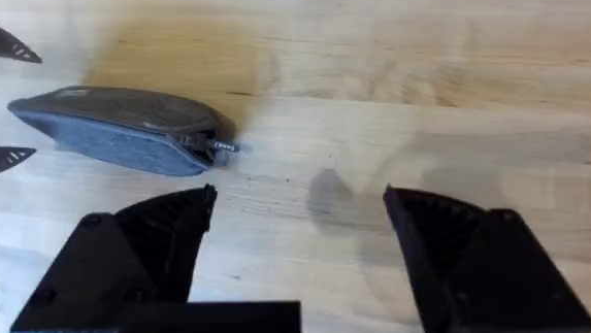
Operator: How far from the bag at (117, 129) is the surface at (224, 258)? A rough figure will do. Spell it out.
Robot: eighteen centimetres
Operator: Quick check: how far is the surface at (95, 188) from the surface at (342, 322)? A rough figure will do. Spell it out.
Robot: thirty-five centimetres
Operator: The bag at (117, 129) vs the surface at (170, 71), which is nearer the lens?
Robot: the bag at (117, 129)
